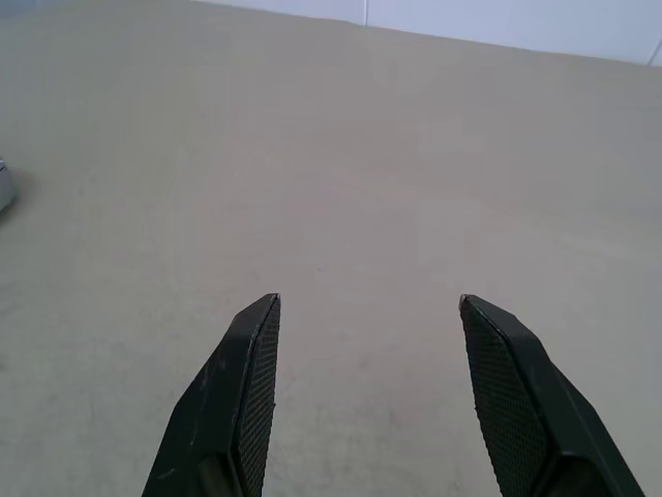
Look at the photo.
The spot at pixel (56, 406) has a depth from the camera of 202 mm.
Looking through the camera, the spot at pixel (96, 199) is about 317 mm away.
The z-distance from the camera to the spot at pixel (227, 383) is 71 mm.
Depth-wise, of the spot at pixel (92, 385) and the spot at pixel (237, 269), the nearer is the spot at pixel (92, 385).
